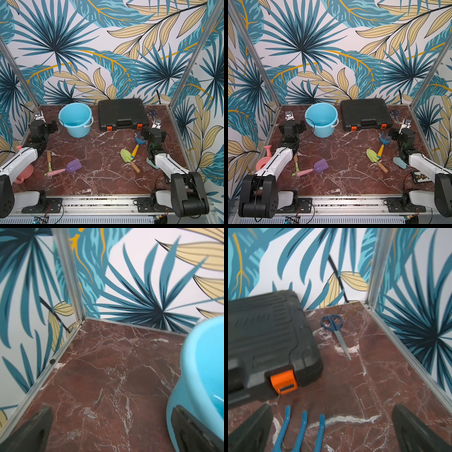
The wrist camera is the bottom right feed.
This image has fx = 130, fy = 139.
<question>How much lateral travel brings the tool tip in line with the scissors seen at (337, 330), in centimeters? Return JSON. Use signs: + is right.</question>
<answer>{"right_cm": 1.5}</answer>
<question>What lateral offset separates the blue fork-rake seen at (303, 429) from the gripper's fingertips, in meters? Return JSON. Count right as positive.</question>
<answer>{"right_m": -0.049}</answer>
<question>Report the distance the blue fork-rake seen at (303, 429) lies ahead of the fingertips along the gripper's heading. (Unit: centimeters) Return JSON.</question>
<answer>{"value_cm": 6.3}</answer>
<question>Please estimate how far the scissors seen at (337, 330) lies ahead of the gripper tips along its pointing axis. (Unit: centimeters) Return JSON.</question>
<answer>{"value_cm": 27.3}</answer>
